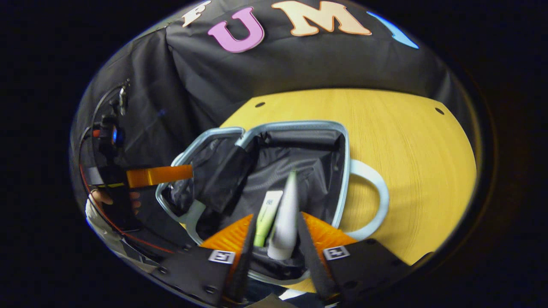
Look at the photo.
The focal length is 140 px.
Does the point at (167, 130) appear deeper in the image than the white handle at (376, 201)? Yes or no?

Yes

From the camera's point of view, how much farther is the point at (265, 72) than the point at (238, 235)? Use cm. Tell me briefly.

The point at (265, 72) sits 44.7 cm further back.

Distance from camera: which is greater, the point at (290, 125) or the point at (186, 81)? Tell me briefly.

the point at (186, 81)

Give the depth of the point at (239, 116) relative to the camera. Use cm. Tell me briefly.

Roughly 62.6 cm.

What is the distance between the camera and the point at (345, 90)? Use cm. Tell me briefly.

Its depth is about 49.2 cm.

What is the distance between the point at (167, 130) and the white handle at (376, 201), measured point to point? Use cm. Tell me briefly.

They're about 108.6 cm apart.

